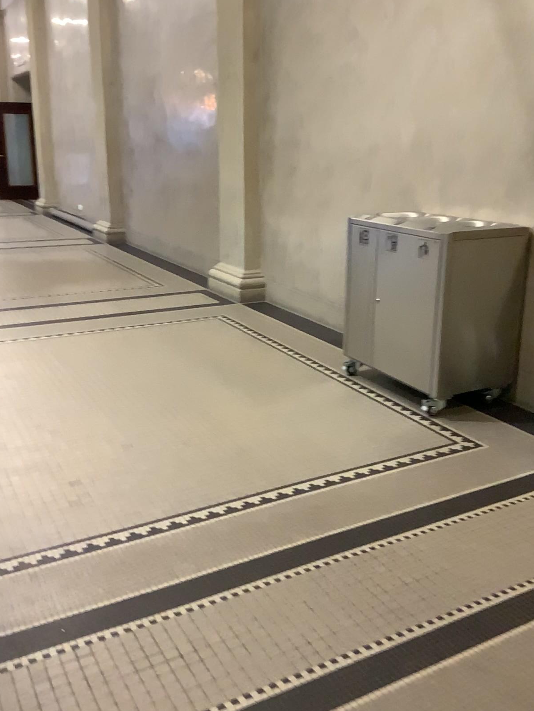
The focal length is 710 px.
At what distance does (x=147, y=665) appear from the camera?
2.07 meters

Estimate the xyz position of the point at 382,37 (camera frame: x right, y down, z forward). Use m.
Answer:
(0.77, -2.13, 4.64)

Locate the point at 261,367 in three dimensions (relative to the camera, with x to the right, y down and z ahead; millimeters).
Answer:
(-34, 81, 4637)

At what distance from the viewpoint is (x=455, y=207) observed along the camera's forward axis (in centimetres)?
428

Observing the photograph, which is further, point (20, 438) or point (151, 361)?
point (151, 361)

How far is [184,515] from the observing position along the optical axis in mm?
2880

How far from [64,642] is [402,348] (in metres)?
2.60

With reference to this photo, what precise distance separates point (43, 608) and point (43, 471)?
1015 mm

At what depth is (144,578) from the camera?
247 centimetres

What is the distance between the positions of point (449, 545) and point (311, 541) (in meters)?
0.51

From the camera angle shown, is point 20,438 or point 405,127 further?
point 405,127

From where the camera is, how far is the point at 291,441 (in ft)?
11.7

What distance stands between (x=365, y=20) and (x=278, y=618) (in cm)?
403

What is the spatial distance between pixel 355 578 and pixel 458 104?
292 centimetres

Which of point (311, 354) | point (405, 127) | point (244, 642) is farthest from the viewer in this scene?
point (311, 354)

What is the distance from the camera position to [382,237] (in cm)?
413

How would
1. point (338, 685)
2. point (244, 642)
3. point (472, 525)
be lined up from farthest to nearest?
point (472, 525)
point (244, 642)
point (338, 685)

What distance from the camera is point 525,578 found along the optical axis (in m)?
2.46

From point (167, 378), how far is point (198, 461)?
120cm

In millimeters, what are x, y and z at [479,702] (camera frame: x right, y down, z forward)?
(568, 927, 1933)

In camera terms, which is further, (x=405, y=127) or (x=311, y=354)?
(x=311, y=354)

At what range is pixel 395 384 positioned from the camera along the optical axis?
4.37 meters

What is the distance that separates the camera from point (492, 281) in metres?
3.98
